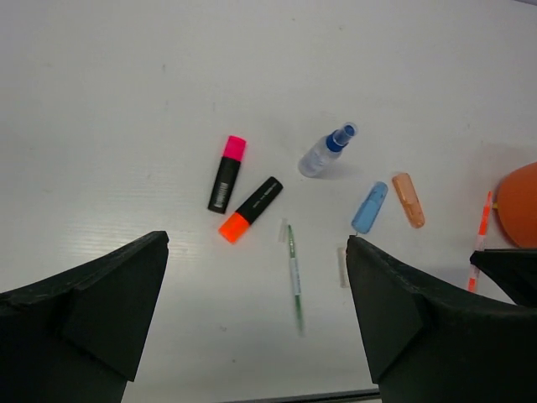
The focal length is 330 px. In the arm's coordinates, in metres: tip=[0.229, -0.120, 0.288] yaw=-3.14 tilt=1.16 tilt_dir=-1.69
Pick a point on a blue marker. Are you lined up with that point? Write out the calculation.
Blue marker: pixel (364, 218)
Where the gripper would land if it went straight down: (203, 272)
Error right in the image ~ 0.218 m
Error up in the image ~ 0.078 m
Image right, in the arm's axes = (cos(yaw), sin(yaw)) = (cos(-3.14), sin(-3.14)) = (-1.000, -0.002)
Image up, in the arm's axes = (-sin(yaw), cos(yaw)) = (0.002, -1.000)
Move = error right * image right + error up * image up = 0.218 * (-1.000, -0.002) + 0.078 * (0.002, -1.000) = (-0.218, -0.078) m
Goal = tip + move = (0.229, -0.120) + (-0.218, -0.078) = (0.011, -0.198) m
Distance to move = sqrt((-0.218)**2 + (-0.078)**2) = 0.232 m
Lined up (within 0.02 m)? 0.232 >= 0.02, so no
